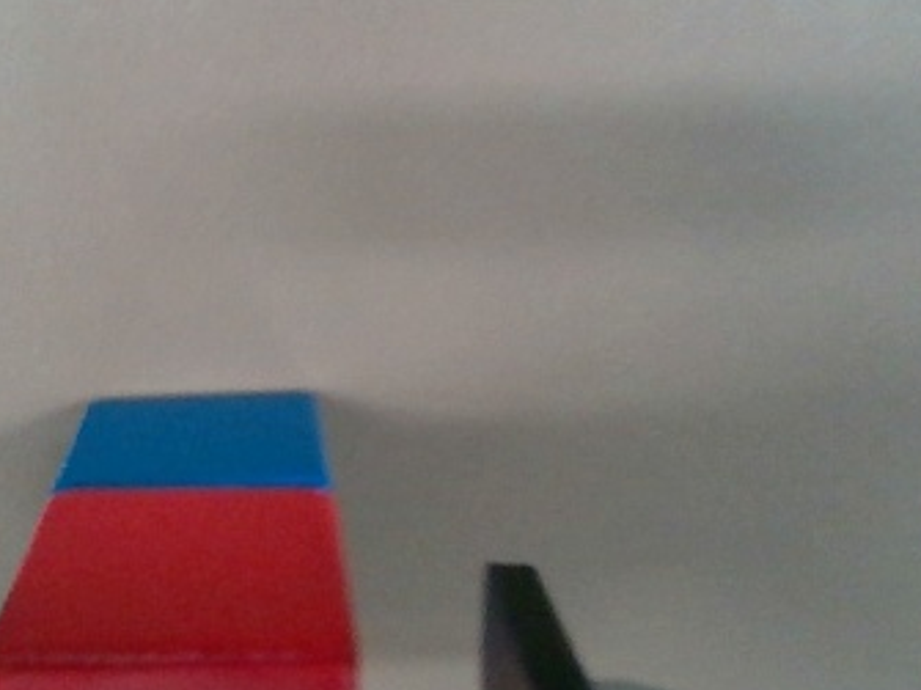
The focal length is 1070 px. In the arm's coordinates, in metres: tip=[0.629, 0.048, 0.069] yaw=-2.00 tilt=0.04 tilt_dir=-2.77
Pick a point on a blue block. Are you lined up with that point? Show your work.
Blue block: at (202, 441)
Spot straight below the gripper: (233, 605)
Error right in the picture: about -0.007 m
Error up in the picture: about 0.009 m
Picture right, in the arm's axes = (cos(yaw), sin(yaw)) = (cos(-2.00), sin(-2.00)) = (-0.416, -0.909)
Picture up, in the arm's axes = (-sin(yaw), cos(yaw)) = (0.909, -0.416)
Move = error right * picture right + error up * picture up = -0.007 * (-0.416, -0.909) + 0.009 * (0.909, -0.416) = (0.011, 0.003) m
Goal = tip + move = (0.629, 0.048) + (0.011, 0.003) = (0.640, 0.051) m
Distance to move = sqrt(0.011^2 + 0.003^2) = 0.011 m
Lined up (within 0.02 m)? 0.011 < 0.02, so yes
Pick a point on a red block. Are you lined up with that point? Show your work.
Red block: at (171, 652)
Spot straight below the gripper: (233, 605)
Error right in the picture: about -0.007 m
Error up in the picture: about 0.006 m, after correcting for the viewing angle (in raw pixels, the point is below the landing spot)
Picture right, in the arm's axes = (cos(yaw), sin(yaw)) = (cos(-2.00), sin(-2.00)) = (-0.416, -0.909)
Picture up, in the arm's axes = (-sin(yaw), cos(yaw)) = (0.909, -0.416)
Move = error right * picture right + error up * picture up = -0.007 * (-0.416, -0.909) + 0.006 * (0.909, -0.416) = (0.008, 0.004) m
Goal = tip + move = (0.629, 0.048) + (0.008, 0.004) = (0.637, 0.052) m
Distance to move = sqrt(0.008^2 + 0.004^2) = 0.009 m
Lined up (within 0.02 m)? 0.009 < 0.02, so yes
